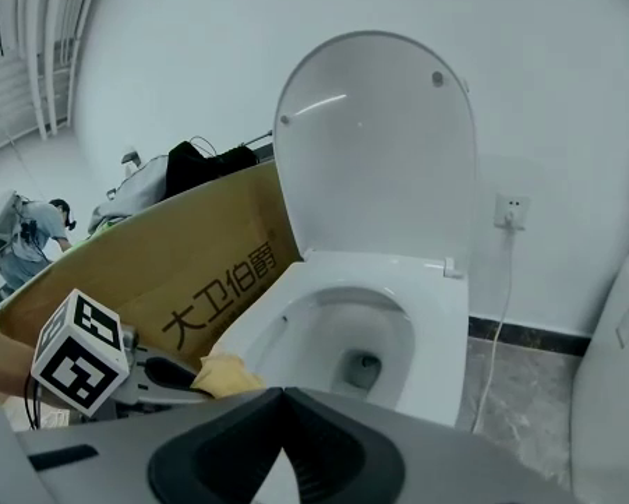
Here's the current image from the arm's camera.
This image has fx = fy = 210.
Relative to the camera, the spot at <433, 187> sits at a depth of 31.3 cm.
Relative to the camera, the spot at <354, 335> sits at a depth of 45.9 cm.
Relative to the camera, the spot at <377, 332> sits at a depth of 43.3 cm.
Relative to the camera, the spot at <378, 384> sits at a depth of 37.8 cm.
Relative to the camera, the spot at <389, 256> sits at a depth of 39.6 cm.
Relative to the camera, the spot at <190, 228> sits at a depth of 36.7 cm.
